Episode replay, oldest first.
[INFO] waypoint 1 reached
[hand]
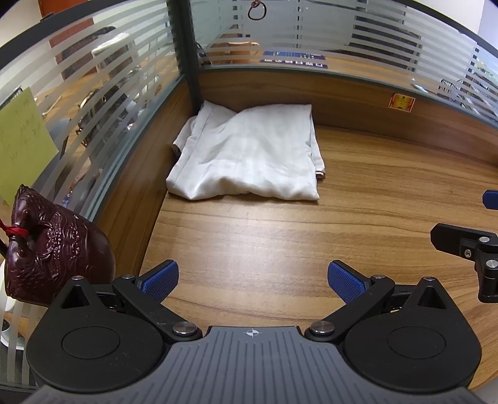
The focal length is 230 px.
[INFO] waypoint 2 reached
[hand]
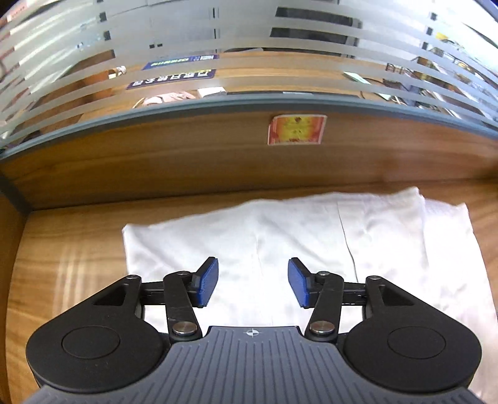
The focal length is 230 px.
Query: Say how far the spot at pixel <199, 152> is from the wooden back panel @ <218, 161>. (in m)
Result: 0.029 metres
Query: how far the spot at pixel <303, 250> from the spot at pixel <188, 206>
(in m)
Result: 0.168 metres
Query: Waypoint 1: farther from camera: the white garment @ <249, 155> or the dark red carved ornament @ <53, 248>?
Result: the white garment
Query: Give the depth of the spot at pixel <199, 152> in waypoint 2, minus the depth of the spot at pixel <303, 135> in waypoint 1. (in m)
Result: -0.096 metres
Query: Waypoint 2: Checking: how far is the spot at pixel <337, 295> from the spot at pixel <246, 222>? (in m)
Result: 0.232 metres
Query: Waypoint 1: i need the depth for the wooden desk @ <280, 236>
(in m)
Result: 0.313 metres
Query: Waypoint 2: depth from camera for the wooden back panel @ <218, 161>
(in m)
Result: 0.291 metres
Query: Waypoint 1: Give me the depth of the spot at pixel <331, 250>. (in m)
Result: 0.301 metres
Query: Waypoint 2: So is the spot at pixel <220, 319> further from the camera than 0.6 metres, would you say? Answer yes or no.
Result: no
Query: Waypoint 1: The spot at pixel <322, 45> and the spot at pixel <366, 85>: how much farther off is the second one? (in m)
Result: 0.044 metres
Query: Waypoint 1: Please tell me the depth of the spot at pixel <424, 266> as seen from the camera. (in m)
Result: 0.277 metres
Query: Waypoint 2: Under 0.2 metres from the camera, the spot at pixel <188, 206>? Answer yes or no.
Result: no
